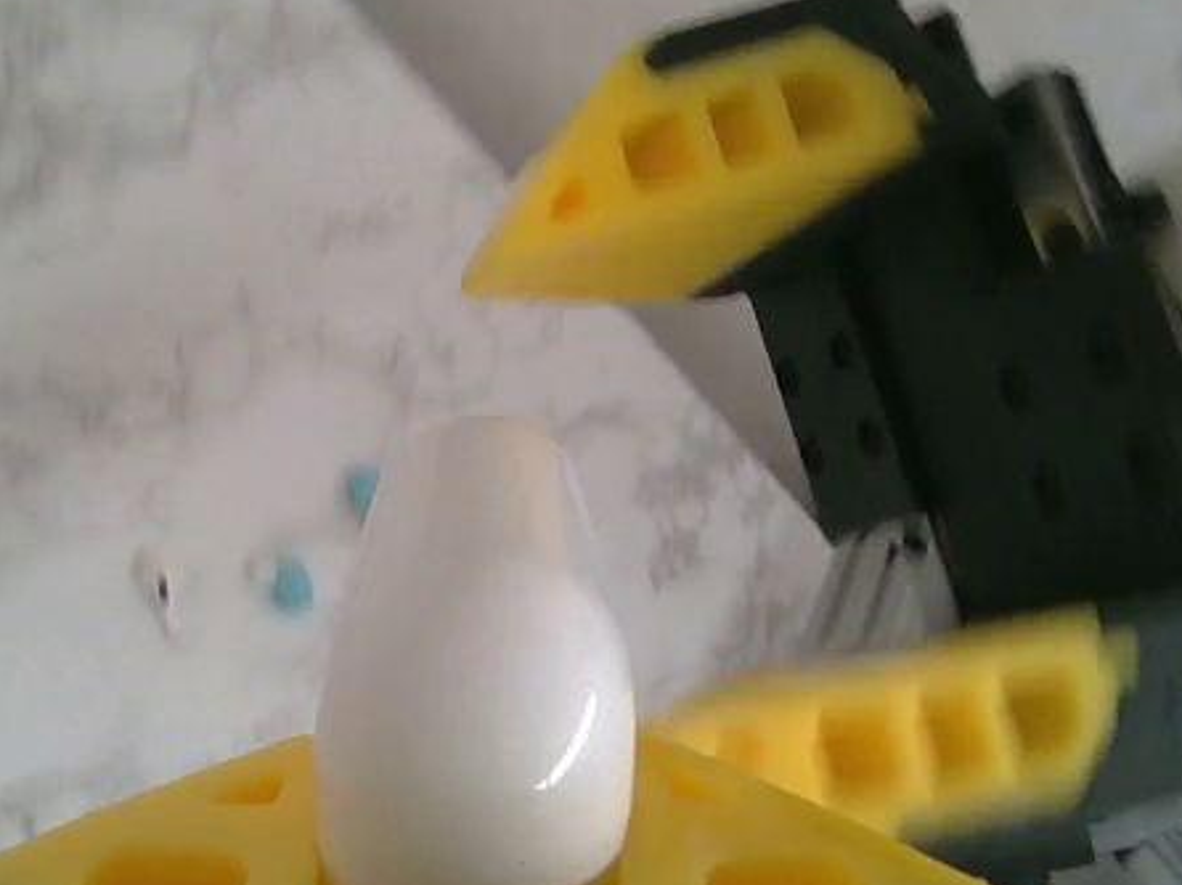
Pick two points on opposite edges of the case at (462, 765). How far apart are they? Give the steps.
Real size ≈ 2.1 cm
Opposite edges: (316, 765), (634, 765)
Size in the image = 634 - 316 = 318 px
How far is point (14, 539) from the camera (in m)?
0.369
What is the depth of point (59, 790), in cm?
33.6
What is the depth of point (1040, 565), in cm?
15.9
